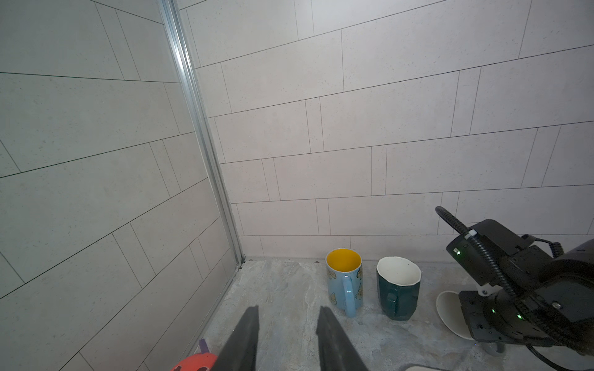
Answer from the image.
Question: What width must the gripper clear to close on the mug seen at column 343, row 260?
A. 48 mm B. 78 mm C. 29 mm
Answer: B.

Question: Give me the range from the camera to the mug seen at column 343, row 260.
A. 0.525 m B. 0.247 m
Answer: A.

